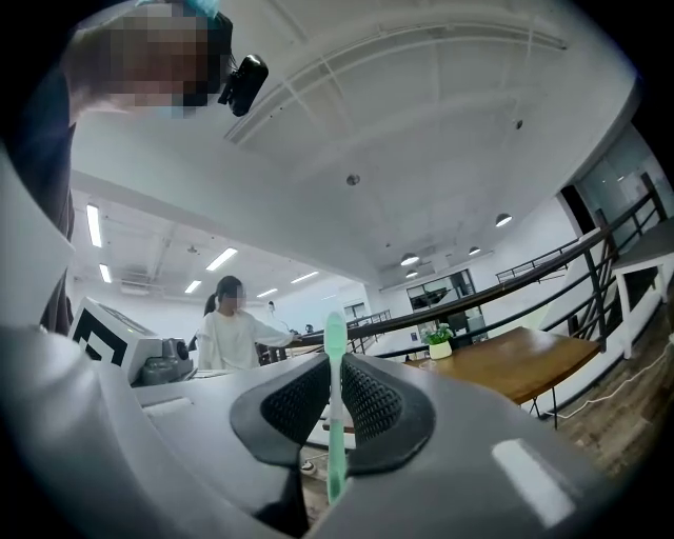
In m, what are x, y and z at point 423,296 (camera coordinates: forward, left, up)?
(6.268, -3.655, -1.115)

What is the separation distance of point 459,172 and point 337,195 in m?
2.887

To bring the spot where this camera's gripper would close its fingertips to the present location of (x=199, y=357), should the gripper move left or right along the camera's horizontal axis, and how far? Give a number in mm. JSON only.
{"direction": "left", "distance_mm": 776}

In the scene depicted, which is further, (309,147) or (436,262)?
(436,262)

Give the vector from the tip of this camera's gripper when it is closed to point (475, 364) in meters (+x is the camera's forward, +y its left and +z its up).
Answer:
(0.400, -0.608, -0.361)

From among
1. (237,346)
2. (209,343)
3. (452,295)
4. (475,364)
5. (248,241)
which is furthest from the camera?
(452,295)

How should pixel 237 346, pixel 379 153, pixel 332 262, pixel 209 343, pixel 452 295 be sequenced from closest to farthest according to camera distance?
pixel 209 343, pixel 237 346, pixel 379 153, pixel 332 262, pixel 452 295

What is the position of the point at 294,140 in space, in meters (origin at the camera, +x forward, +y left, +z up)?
(1.802, 0.597, 1.784)

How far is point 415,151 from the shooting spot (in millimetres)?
2278

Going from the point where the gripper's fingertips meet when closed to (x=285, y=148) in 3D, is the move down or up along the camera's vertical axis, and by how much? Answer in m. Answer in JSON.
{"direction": "up", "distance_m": 1.770}

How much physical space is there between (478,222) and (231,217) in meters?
7.115

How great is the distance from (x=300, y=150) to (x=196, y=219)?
1.690 meters

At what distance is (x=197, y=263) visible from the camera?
3.751 m

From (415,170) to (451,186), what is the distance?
138.0cm

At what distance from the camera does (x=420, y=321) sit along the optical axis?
2.978 feet

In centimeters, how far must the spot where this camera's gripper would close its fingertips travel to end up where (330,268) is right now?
324.1

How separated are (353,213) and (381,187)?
0.894 metres

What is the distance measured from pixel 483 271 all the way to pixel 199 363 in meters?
7.908

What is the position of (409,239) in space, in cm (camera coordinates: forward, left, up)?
(538.9, -255.3, 109.9)

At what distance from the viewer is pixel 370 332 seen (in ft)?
3.379

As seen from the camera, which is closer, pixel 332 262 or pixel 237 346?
pixel 237 346

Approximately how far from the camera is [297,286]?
20.118 ft

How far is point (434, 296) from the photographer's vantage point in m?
6.069

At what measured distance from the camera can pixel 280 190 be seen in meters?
2.199

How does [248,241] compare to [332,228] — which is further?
[332,228]

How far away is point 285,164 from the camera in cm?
213.3

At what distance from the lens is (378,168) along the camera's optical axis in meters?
2.569
